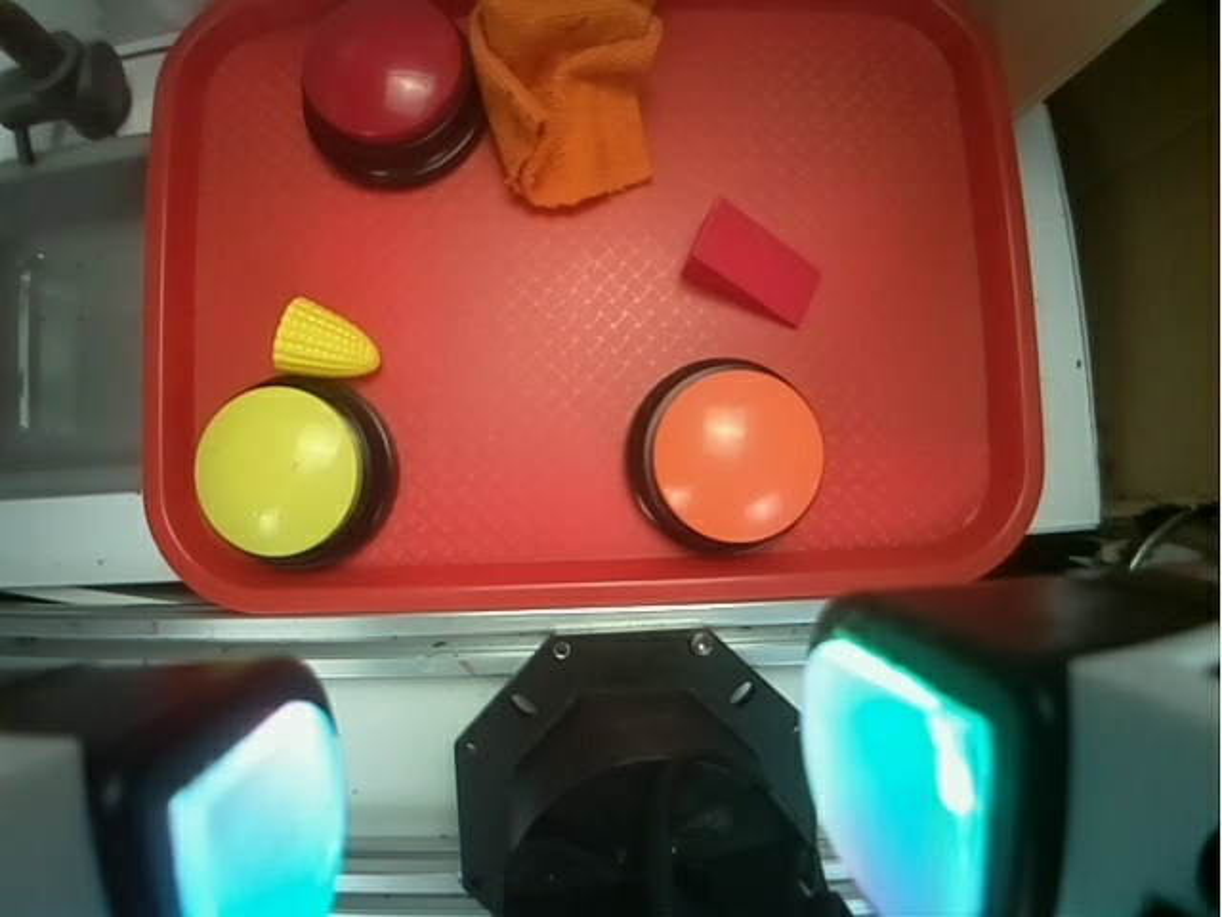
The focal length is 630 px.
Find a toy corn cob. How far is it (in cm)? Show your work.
Location: (323, 342)
Edges: (276, 333), (374, 345)
Apparent size = sqrt((374 - 276)^2 + (345 - 333)^2) = 99 px
Real size: about 4.2 cm
Depth = focal length * real size / apparent size = 630 * 4.2 / 99 = 26.7 cm
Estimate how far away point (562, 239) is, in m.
0.301
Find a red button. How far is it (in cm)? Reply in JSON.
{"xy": [386, 81], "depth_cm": 26.9}
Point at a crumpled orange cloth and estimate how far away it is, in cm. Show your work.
Location: (562, 92)
Edges: (484, 105), (640, 105)
Apparent size = 640 - 484 = 156 px
Real size: about 7.5 cm
Depth = focal length * real size / apparent size = 630 * 7.5 / 156 = 30.3 cm
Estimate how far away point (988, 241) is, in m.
0.304
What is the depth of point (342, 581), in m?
0.289
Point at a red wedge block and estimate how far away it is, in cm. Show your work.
Location: (753, 260)
Edges: (736, 304), (771, 234)
Apparent size = sqrt((771 - 736)^2 + (304 - 234)^2) = 78 px
Real size: about 3.5 cm
Depth = focal length * real size / apparent size = 630 * 3.5 / 78 = 28.3 cm
